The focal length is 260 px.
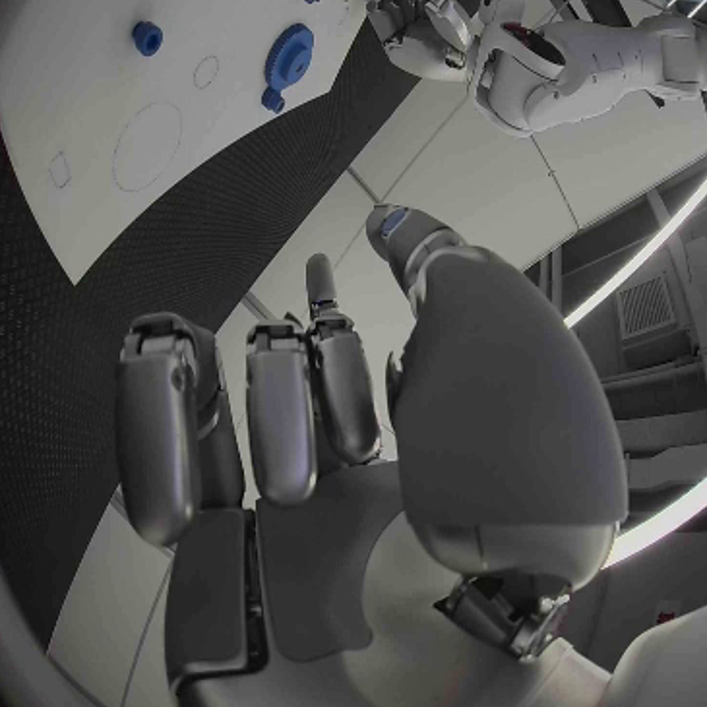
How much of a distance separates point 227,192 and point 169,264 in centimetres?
11.1

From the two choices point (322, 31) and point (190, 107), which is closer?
point (190, 107)

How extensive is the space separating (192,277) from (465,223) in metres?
1.038

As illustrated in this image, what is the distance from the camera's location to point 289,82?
0.203 meters

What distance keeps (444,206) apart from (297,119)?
2.801 feet

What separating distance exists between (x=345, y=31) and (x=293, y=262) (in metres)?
0.934

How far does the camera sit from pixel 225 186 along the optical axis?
0.978 ft

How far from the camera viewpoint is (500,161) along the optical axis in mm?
852

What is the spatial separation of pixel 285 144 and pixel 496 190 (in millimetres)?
966

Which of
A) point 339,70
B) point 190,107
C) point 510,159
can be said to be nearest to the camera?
point 190,107

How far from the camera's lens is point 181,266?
32.4 centimetres

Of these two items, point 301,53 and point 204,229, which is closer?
point 301,53

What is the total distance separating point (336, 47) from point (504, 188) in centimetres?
98.5

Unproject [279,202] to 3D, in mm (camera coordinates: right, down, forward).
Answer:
(-174, -268, 539)

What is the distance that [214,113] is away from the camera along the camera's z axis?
0.579 ft

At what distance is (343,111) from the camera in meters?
0.453

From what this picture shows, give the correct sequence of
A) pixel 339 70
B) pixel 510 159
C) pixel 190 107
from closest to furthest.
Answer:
pixel 190 107 → pixel 339 70 → pixel 510 159

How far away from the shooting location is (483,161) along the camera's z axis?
0.874m

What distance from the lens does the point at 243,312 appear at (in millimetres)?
1200

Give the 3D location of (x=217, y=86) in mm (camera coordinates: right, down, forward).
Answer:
(-122, -171, 155)

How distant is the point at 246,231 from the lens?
1.582ft

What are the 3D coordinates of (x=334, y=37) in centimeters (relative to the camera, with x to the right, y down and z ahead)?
(-3.7, -30.5, 22.2)
